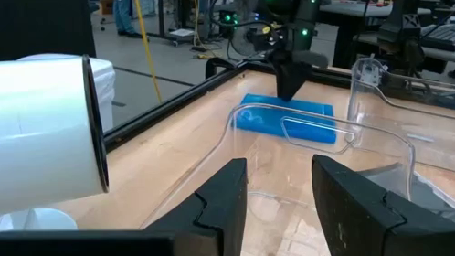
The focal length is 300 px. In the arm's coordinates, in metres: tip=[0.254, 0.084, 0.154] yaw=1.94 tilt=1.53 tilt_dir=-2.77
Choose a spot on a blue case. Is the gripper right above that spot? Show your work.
Blue case: pixel (259, 119)
Where the gripper would land: below the image
Gap right in the image ≈ 0.014 m
Gap up in the image ≈ 0.363 m
Image right, in the arm's axes = (cos(yaw), sin(yaw)) = (cos(1.94), sin(1.94)) = (-0.361, 0.933)
Image up, in the arm's axes = (-sin(yaw), cos(yaw)) = (-0.933, -0.361)
Move = gap right × image right + gap up × image up = 0.014 × (-0.361, 0.933) + 0.363 × (-0.933, -0.361) = (-0.344, -0.118) m
Target = tip + move = (0.254, 0.084) + (-0.344, -0.118) = (-0.090, -0.034) m
Distance to move = √((-0.344)² + (-0.118)²) = 0.364 m
Lined up (within 0.02 m)? 0.364 ≥ 0.02, so no
